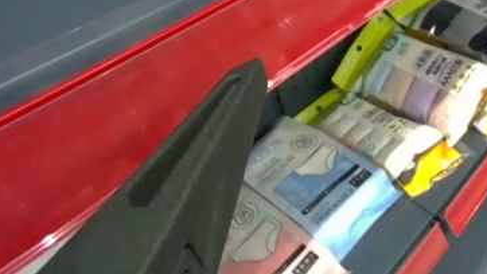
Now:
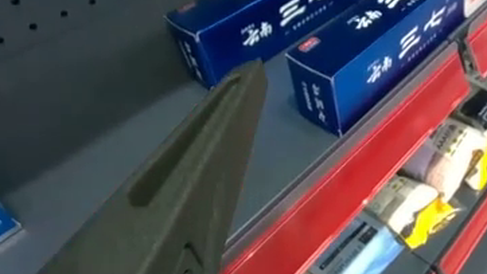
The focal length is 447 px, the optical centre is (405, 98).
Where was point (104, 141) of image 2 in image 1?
out of view
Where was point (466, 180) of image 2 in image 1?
[474, 124]
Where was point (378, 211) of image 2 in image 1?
[373, 152]
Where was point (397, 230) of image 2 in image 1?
[395, 174]
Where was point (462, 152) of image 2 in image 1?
[470, 90]
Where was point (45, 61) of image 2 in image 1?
out of view
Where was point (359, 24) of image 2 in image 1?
out of view
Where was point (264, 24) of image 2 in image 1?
out of view
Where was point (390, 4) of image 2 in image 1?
out of view
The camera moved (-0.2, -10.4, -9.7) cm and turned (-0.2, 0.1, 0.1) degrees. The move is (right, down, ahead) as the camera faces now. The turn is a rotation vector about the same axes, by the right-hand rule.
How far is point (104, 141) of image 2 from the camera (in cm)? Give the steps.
Same point in image 1: out of view, so can't triangulate
Depth by eye ≈ 31.6 cm
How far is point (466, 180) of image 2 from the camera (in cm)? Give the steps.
Same point in image 1: (474, 124)
Lens distortion: small
With the camera's turn undone = (474, 124) rotated by (0.2, -0.1, -0.1) degrees = (473, 122)
Parallax in y = 122 - 180 = -58 px
Pixels from centre = 122 - 98 = 24 px
Depth = (focal length × move down - pixels from centre × move ahead) / parallax = (447 × (-10.4) - 24 × (-9.7)) / (-58) = (-4648.8 - (-232.8)) / (-58) = -4416 / (-58) = 76.1 cm
